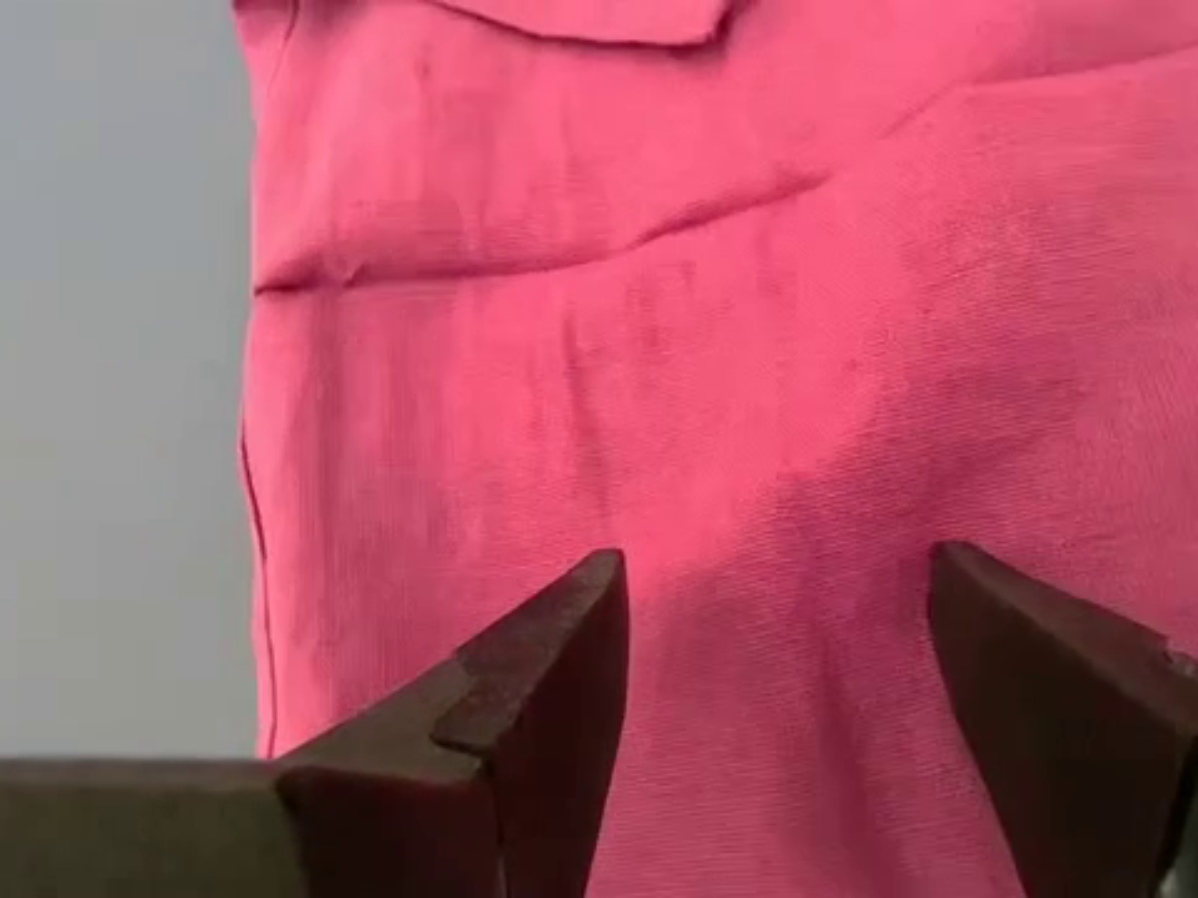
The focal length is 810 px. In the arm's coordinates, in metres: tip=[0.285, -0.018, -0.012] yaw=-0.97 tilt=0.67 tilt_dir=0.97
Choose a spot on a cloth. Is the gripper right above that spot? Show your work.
Cloth: pixel (772, 288)
Spot straight below the gripper: (783, 602)
Gap right in the picture ~ 0.000 m
Gap up in the picture ~ 0.047 m
Picture right, in the arm's axes = (cos(yaw), sin(yaw)) = (cos(-0.97), sin(-0.97)) = (0.565, -0.825)
Picture up, in the arm's axes = (-sin(yaw), cos(yaw)) = (0.825, 0.565)
Move = gap right * picture right + gap up * picture up = 0.000 * (0.565, -0.825) + 0.047 * (0.825, 0.565) = (0.039, 0.027) m
Target = tip + move = (0.285, -0.018) + (0.039, 0.027) = (0.324, 0.009) m
Length of the move = sqrt(0.039**2 + 0.027**2) = 0.047 m
Lined up (within 0.02 m)? 0.047 >= 0.02, so no
